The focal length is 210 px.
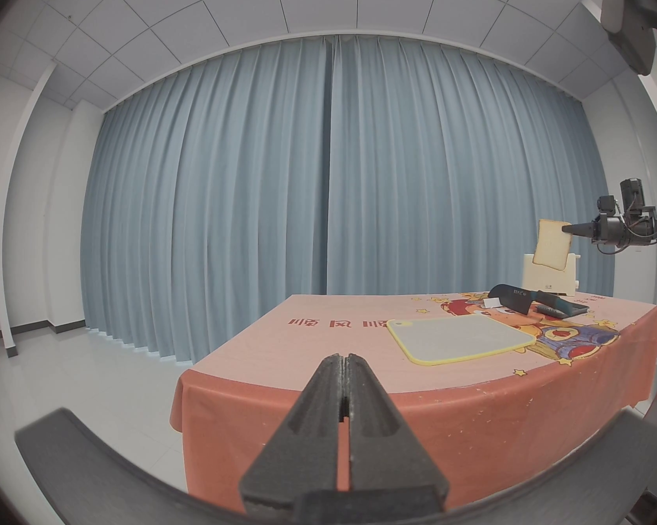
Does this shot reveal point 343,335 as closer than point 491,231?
Yes

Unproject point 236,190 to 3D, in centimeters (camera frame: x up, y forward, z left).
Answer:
(48.3, 128.6, 63.1)

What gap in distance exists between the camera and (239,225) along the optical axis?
52.00 inches

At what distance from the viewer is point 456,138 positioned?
1146 mm

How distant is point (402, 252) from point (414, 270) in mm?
142

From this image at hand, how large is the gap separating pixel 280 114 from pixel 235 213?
31.43 inches

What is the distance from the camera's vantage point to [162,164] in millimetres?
1343

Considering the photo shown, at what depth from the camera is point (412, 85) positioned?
115.6 cm

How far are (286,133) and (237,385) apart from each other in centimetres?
146.1

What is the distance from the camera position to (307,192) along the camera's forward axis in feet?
4.042

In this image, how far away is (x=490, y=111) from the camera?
3.609ft

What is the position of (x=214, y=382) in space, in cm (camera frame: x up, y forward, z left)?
(-14.8, 21.2, 14.0)

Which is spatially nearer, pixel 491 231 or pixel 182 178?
pixel 491 231

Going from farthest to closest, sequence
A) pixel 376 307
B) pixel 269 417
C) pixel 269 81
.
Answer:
pixel 269 81 → pixel 376 307 → pixel 269 417

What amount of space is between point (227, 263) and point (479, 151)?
195.6 centimetres

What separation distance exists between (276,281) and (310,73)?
1604 mm

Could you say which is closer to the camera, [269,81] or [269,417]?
[269,417]

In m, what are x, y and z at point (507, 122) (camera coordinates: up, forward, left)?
(1.144, 1.089, -1.461)

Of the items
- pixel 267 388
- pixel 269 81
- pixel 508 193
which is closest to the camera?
pixel 267 388

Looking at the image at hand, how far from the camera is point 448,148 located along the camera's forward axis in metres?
1.146

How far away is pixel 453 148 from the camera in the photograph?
3.777 feet

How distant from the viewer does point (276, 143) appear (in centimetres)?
126.3

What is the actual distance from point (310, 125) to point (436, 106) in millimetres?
948
